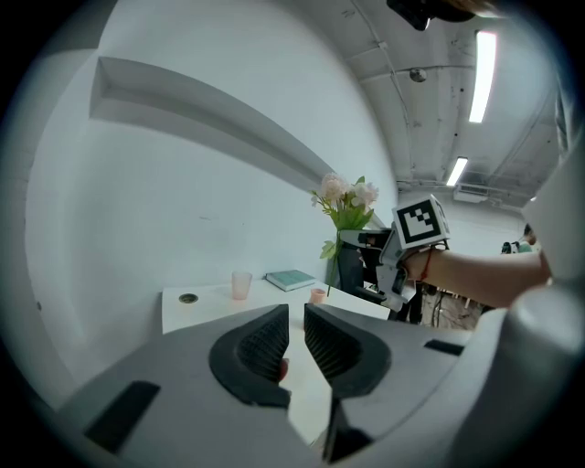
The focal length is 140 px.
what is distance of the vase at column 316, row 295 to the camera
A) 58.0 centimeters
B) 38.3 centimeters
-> B
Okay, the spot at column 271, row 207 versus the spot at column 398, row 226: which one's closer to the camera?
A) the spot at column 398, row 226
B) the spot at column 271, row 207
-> A
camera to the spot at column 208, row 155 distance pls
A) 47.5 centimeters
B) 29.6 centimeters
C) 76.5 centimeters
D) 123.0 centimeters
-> A
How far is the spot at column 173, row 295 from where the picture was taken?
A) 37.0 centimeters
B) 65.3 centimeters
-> A
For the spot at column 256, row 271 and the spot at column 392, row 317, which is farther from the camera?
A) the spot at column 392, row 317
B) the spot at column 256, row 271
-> A
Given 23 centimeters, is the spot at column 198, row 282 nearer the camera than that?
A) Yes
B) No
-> B
